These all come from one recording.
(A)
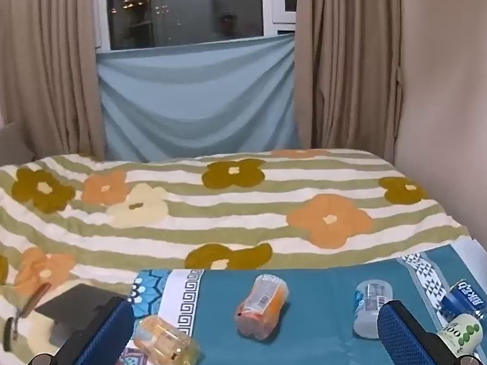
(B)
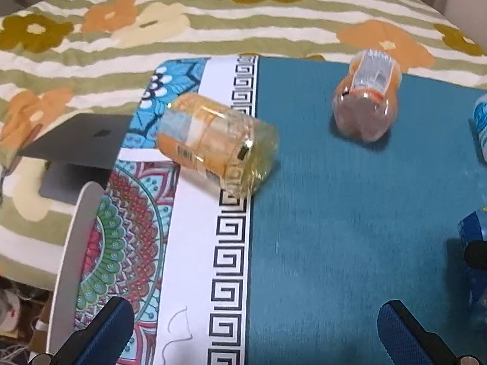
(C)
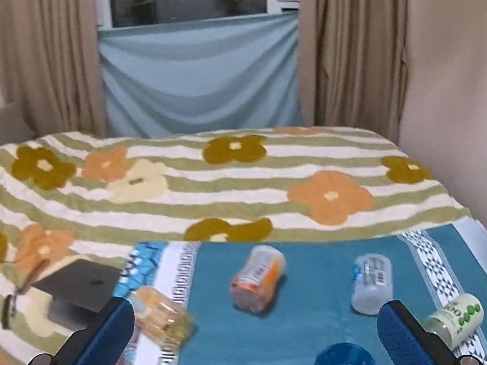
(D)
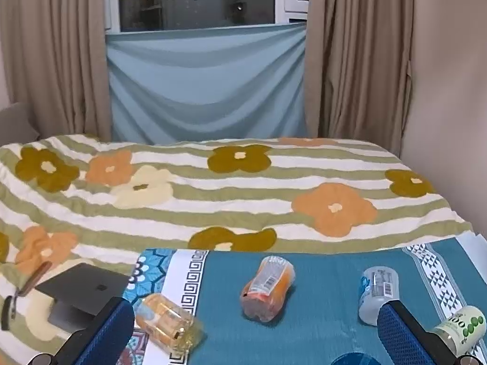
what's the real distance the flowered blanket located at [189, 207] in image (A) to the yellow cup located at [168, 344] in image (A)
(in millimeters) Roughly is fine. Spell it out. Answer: Seven hundred twenty-eight millimetres.
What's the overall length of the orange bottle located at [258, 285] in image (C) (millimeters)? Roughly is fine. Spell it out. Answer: One hundred one millimetres.
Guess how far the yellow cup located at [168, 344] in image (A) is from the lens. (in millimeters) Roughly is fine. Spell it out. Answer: Three hundred thirty-five millimetres.
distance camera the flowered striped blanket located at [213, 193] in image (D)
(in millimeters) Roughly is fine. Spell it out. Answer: One thousand five millimetres.
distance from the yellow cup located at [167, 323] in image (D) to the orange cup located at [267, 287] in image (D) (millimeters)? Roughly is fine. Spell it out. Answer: One hundred forty millimetres.
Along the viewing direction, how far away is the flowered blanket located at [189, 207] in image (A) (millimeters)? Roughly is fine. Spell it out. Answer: One thousand twenty-four millimetres.
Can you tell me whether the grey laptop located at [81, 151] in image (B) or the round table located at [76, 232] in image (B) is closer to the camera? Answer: The round table.
